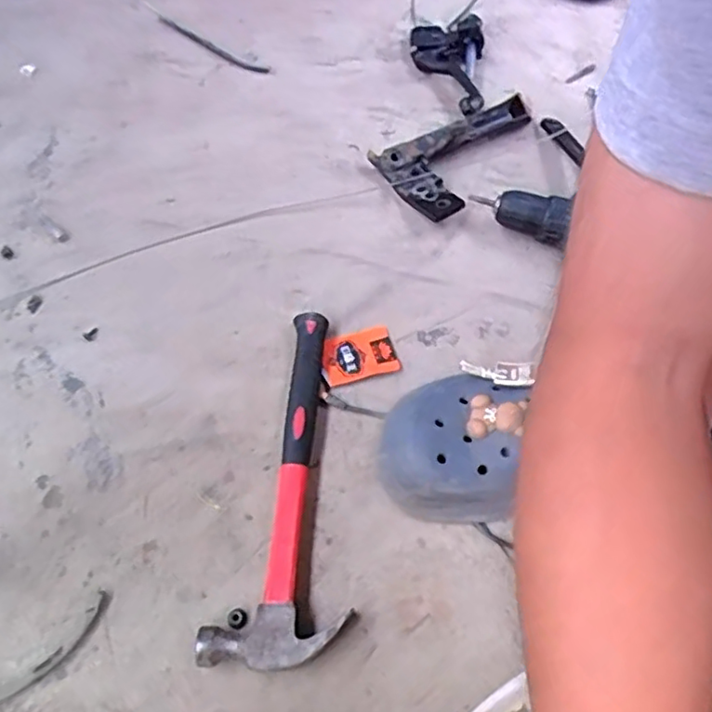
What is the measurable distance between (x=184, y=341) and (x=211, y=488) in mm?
136

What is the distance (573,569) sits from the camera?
0.680 feet

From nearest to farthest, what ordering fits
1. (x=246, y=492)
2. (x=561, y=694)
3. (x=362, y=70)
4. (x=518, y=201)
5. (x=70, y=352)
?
(x=561, y=694), (x=246, y=492), (x=70, y=352), (x=518, y=201), (x=362, y=70)

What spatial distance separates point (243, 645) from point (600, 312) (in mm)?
316

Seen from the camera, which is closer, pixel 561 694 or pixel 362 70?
pixel 561 694

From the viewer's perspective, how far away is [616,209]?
20.7cm

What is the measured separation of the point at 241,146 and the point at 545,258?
1.101 feet

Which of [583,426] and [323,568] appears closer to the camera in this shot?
[583,426]

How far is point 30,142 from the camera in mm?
636

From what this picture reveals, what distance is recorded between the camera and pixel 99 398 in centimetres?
50.7

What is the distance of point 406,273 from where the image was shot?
1.926ft

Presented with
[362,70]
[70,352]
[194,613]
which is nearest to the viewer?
[194,613]

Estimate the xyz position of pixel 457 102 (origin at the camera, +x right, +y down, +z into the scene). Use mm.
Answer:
(117, -291, 709)

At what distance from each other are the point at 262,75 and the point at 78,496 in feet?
1.70

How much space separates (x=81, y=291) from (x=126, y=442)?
0.16m

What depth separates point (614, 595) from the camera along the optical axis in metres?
0.20

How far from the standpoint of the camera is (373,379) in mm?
521

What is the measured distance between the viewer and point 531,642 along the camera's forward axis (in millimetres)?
224

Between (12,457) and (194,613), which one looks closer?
(194,613)

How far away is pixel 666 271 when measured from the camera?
0.659 feet

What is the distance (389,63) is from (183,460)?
0.54 m

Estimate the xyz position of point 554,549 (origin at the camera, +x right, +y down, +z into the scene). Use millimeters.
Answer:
(69, 67, 213)

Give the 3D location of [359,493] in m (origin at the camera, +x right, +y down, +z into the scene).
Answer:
(0.003, 0.106, 0.475)
